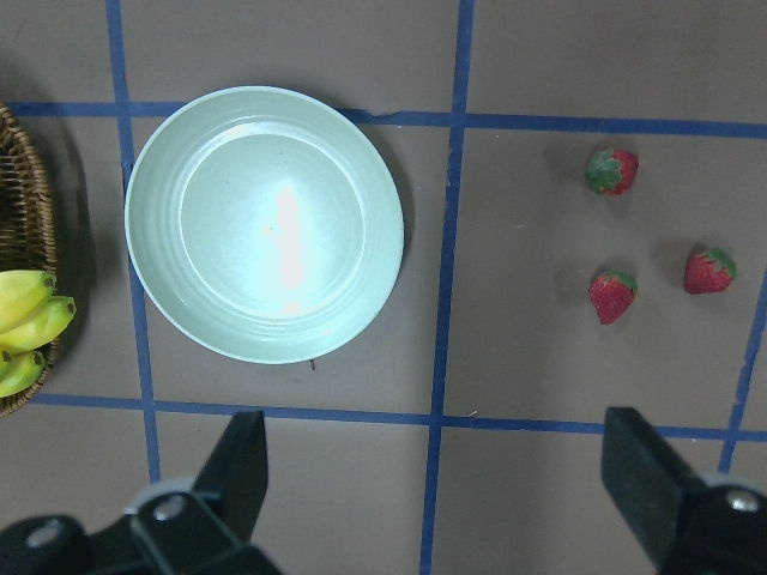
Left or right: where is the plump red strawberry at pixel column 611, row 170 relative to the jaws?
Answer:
Right, as far as I can tell.
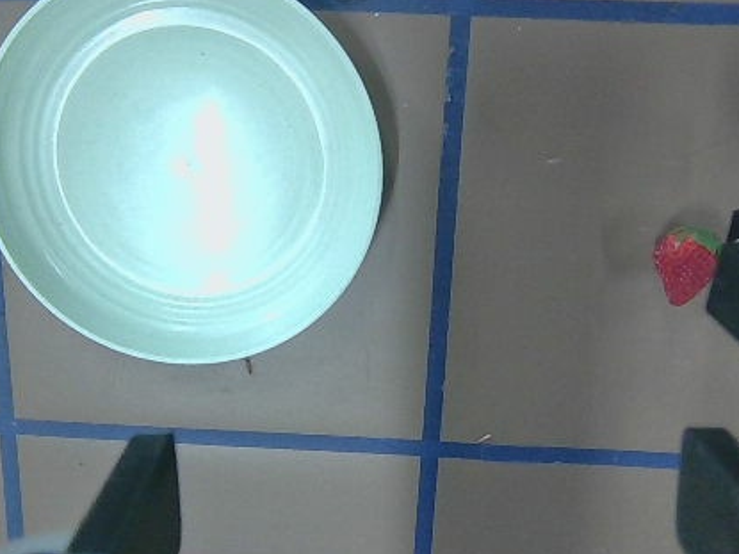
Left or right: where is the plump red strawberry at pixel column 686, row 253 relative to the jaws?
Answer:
Right, as far as I can tell.
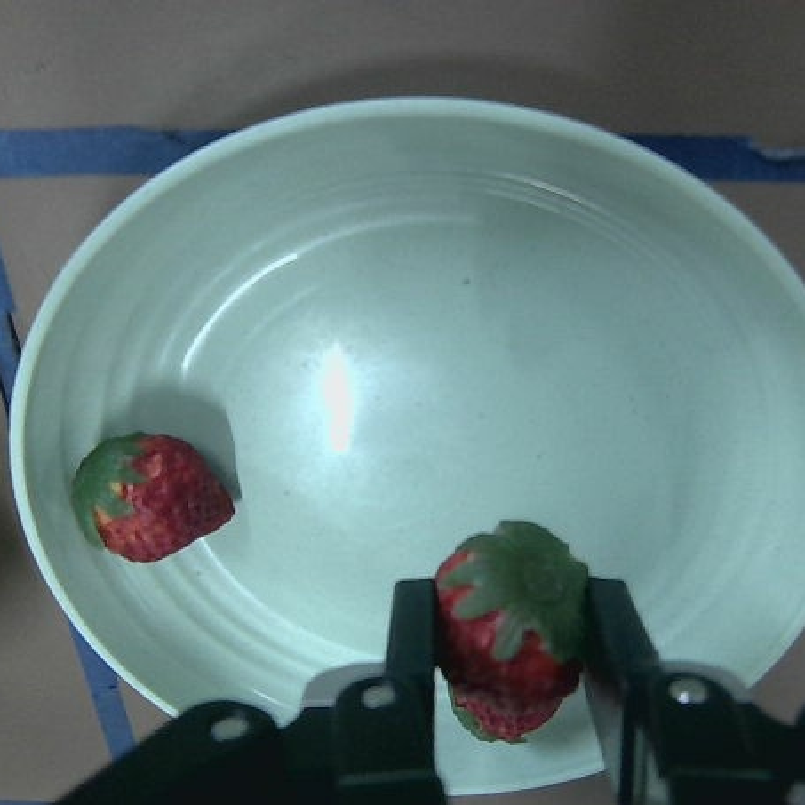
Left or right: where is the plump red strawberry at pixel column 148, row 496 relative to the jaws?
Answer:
Left, as far as I can tell.
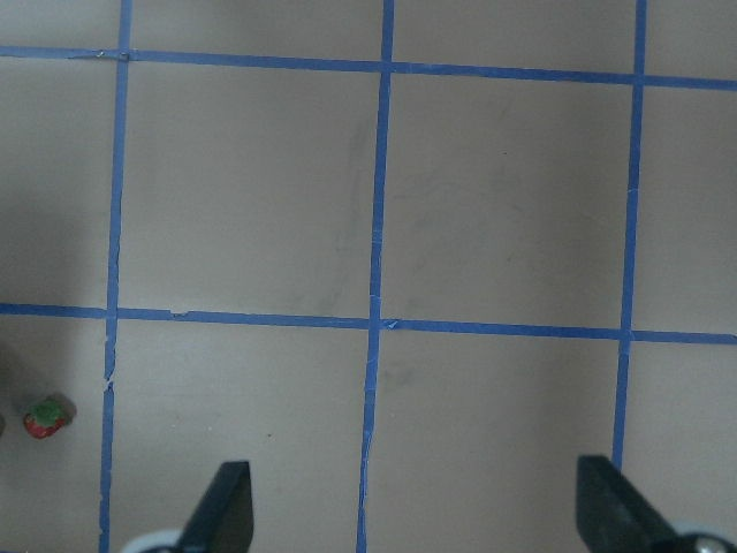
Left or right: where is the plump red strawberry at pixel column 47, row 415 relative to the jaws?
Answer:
Left, as far as I can tell.
